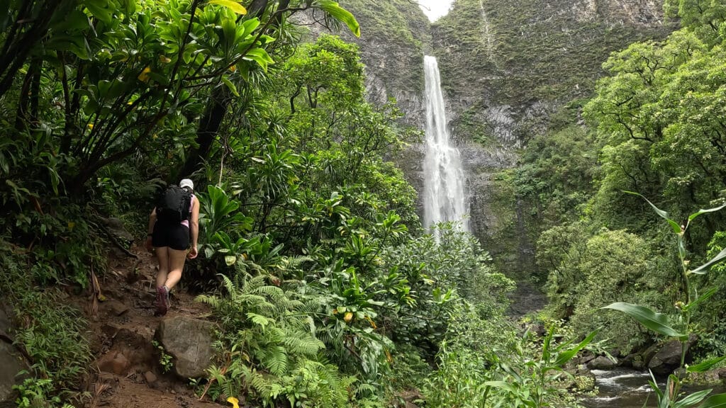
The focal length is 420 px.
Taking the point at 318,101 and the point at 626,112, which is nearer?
the point at 318,101

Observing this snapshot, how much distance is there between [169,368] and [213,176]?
2761 mm

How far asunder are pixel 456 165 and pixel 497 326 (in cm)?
2504

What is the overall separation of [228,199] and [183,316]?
166 centimetres

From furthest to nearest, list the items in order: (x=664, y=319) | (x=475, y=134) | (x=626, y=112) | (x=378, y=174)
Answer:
(x=475, y=134) > (x=626, y=112) > (x=378, y=174) > (x=664, y=319)

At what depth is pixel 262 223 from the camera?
238 inches

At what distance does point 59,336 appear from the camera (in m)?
3.03

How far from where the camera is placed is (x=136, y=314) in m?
3.87

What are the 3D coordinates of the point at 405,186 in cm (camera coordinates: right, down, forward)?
(129, -52, 1277)

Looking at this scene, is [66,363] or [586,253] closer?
[66,363]

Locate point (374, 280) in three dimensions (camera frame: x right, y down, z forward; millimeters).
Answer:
(165, 1075, 5992)

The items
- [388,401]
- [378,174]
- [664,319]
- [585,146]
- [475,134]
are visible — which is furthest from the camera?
[475,134]

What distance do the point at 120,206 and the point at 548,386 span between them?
5.58 metres

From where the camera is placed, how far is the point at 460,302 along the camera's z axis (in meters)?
7.87

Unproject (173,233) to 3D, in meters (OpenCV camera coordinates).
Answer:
(-1.72, 0.27, 3.85)

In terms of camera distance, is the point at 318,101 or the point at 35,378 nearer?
the point at 35,378

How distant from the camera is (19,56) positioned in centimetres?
261

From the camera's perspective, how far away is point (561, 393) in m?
5.84

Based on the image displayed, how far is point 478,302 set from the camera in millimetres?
9375

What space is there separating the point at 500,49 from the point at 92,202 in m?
38.5

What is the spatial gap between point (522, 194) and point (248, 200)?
89.6ft

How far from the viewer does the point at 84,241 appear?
393 centimetres

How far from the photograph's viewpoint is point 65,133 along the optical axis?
379cm
